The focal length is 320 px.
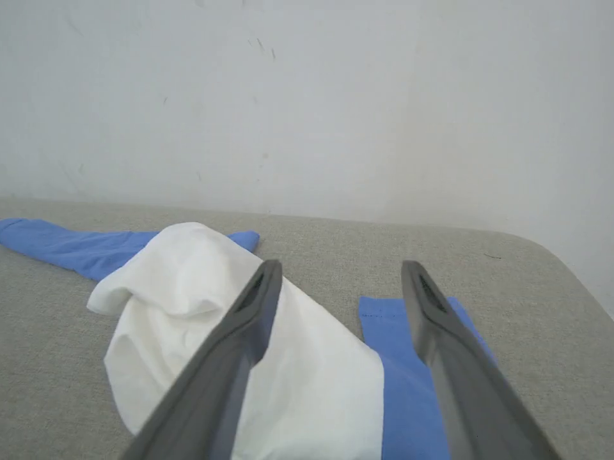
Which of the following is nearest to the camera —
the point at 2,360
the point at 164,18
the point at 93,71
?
the point at 2,360

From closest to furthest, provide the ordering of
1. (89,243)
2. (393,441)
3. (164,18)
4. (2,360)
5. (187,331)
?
1. (393,441)
2. (187,331)
3. (2,360)
4. (89,243)
5. (164,18)

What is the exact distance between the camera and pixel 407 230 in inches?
16.77

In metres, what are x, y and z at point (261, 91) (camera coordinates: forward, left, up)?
(0.486, 0.069, 0.211)

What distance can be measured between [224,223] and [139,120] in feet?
0.886

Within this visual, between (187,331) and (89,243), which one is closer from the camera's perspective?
(187,331)

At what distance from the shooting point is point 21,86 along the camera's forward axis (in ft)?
1.807

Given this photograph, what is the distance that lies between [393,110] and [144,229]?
15.04 inches

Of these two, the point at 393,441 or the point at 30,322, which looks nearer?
the point at 393,441

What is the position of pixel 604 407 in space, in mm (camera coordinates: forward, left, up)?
(212, -231, -140)

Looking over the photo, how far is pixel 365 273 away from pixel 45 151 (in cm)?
64.2

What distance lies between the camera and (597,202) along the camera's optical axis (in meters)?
0.490

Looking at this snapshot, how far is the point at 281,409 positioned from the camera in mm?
195

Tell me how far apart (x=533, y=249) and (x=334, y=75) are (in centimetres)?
38.0

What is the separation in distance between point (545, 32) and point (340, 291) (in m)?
0.436

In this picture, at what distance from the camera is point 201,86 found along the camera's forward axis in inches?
19.61

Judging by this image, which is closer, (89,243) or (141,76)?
(89,243)

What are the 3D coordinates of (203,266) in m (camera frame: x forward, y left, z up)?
(0.229, 0.072, -0.025)

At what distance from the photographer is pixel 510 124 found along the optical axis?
0.447m

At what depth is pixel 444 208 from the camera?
54.4cm

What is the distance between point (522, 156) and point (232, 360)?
1.835ft

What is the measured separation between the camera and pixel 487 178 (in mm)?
500

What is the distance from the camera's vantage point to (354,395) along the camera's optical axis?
190 millimetres
